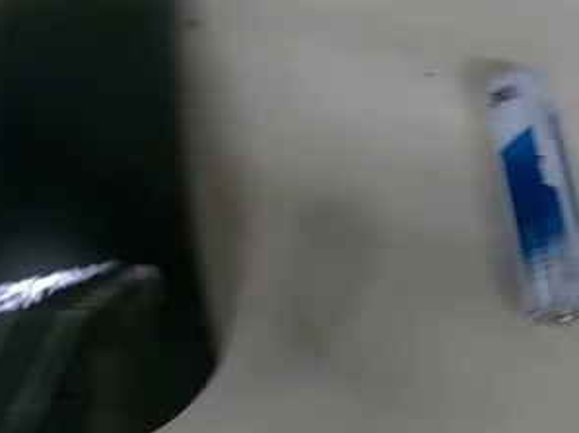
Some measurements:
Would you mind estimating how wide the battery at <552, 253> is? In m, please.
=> My estimate is 0.012 m.
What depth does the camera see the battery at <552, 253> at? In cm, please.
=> Depth: 13.7 cm.
